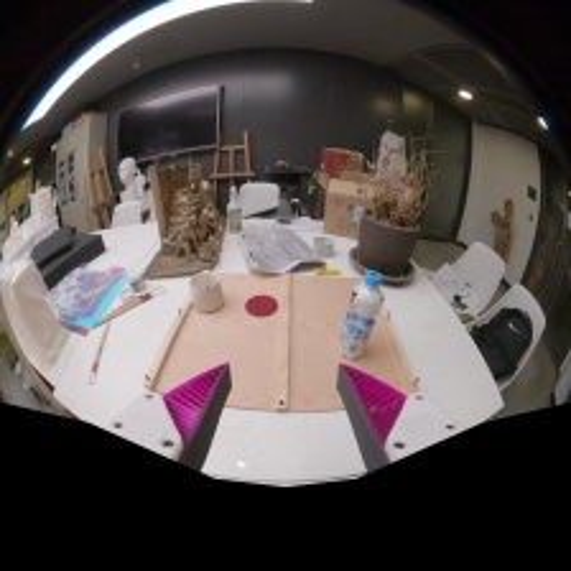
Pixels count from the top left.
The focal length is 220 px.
Which of the tan board at 281,340 or the small red disc at 261,304 is the shorter distance from the camera?
(A) the tan board
(B) the small red disc
Answer:
(A)
Give the 3D distance separating the white table at 447,345 and the small cup at 207,291.
(A) 135.2cm
(B) 273.9cm
(C) 66.7cm
Answer:
(C)
What's the camera depth reading for the white table at 447,345?
(A) 33.7cm
(B) 48.3cm
Answer:
(B)
Could you figure out which of the small cup at 207,291 and the wooden rack at 220,177 is farther away?
(A) the wooden rack
(B) the small cup
Answer:
(A)
